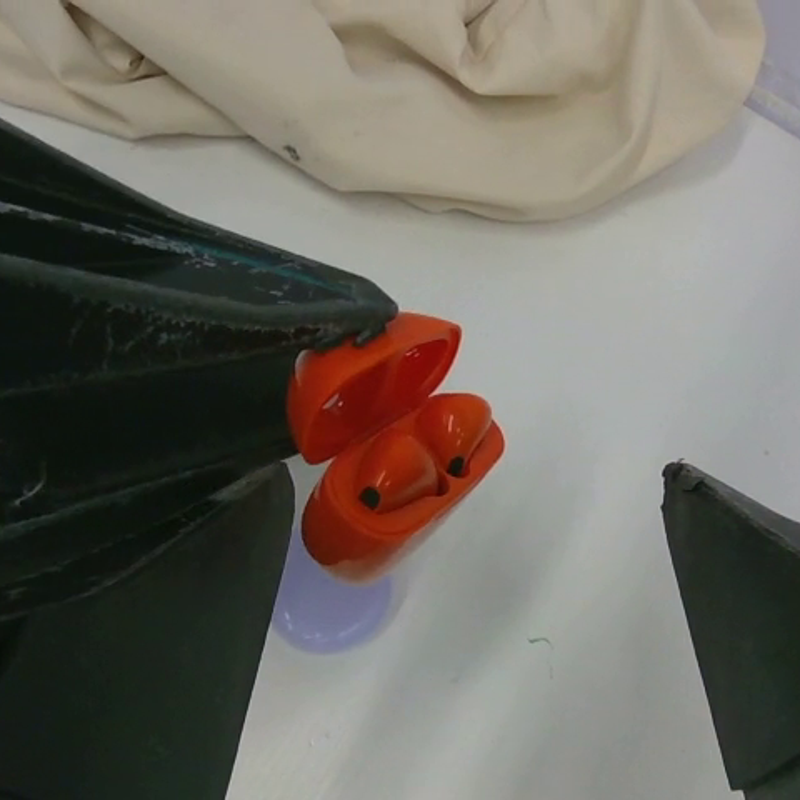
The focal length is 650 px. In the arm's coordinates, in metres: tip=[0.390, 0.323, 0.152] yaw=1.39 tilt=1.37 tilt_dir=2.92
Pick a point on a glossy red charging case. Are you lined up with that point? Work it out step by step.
Glossy red charging case: at (365, 537)
Where the gripper would land if lowered straight down: (476, 475)
Error right in the picture ≈ -0.024 m
Error up in the picture ≈ -0.024 m
Picture right, in the arm's axes = (cos(yaw), sin(yaw)) = (cos(1.39), sin(1.39)) = (0.180, 0.984)
Picture up, in the arm's axes = (-sin(yaw), cos(yaw)) = (-0.984, 0.180)
Move = error right × picture right + error up × picture up = -0.024 × (0.180, 0.984) + (-0.024) × (-0.984, 0.180) = (0.019, -0.028) m
Goal = tip + move = (0.390, 0.323) + (0.019, -0.028) = (0.409, 0.295) m
Distance to move = √(0.019² + (-0.028)²) = 0.034 m
Lined up (within 0.02 m)? 0.034 ≥ 0.02, so no
